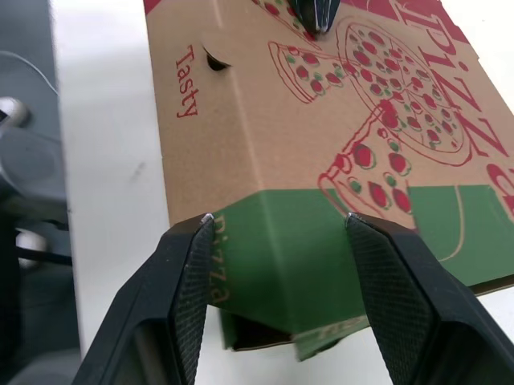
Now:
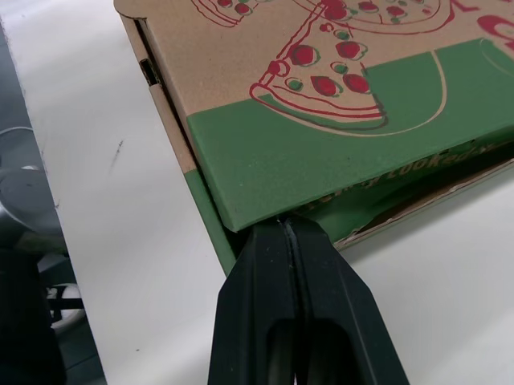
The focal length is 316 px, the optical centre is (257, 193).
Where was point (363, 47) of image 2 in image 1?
[408, 164]
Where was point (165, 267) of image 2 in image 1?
hidden
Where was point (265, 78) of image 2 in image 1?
[332, 170]
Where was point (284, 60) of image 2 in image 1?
[348, 156]
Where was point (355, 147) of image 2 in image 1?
hidden
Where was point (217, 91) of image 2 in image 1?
[291, 173]
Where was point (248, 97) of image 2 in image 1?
[316, 187]
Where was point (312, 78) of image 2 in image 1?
[369, 183]
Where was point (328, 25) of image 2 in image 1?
[383, 131]
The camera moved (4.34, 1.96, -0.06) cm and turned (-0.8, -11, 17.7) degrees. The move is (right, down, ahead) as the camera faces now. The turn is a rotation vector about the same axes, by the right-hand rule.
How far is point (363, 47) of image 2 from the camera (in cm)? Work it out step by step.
In image 1: (408, 164)
Lens distortion: small
With the camera's turn undone = (408, 164) rotated by (0.8, 11, -17.7) degrees = (471, 96)
Parallax in x = 471 - 363 = 108 px
Pixels from centre = 471 - 257 = 214 px
Depth = (focal length * move right - pixels from centre * move ahead) / parallax = (316 * 4.34 - 214 * (-0.06)) / 108 = (1371.44 - (-12.84)) / 108 = 1384.28 / 108 = 12.8 cm
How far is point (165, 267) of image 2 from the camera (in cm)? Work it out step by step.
In image 1: hidden, so can't triangulate
Estimated depth ~ 16.4 cm
